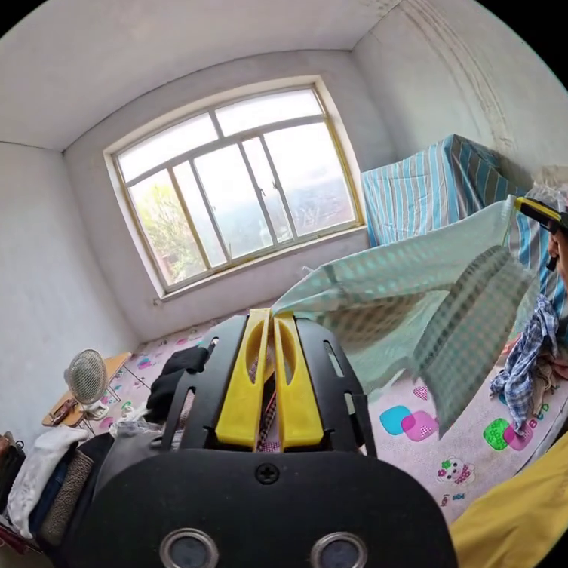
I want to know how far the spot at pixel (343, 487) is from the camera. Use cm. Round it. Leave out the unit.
4
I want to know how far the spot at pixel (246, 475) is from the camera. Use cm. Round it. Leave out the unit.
4
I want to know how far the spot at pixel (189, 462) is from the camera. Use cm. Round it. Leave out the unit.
4
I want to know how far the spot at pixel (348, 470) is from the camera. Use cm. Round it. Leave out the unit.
4
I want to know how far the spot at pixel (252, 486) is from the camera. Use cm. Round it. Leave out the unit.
4
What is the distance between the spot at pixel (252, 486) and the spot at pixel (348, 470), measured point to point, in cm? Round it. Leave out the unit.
3
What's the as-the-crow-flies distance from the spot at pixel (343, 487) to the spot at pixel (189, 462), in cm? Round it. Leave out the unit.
4
